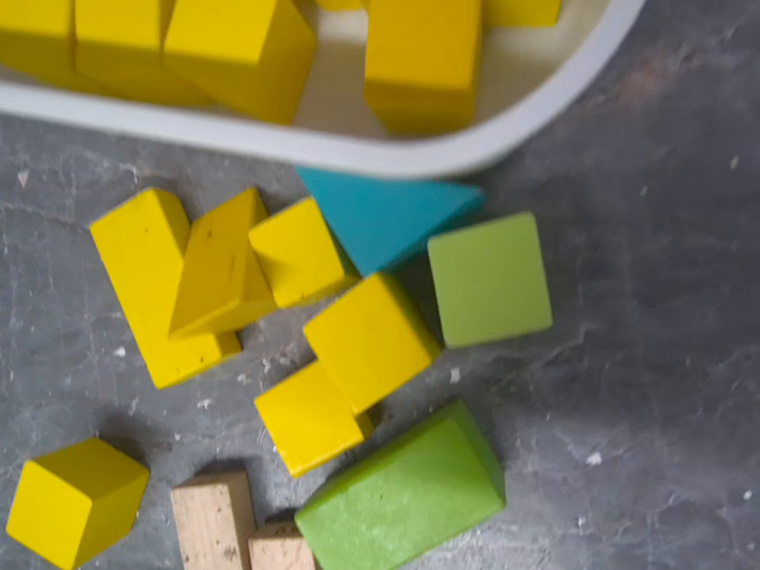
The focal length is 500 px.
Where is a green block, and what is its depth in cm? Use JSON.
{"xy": [430, 485], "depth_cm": 14.9}
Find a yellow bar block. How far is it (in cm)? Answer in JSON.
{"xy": [242, 41], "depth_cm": 14.2}
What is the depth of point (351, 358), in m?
0.15
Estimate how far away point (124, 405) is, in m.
0.20
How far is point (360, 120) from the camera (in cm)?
16.6
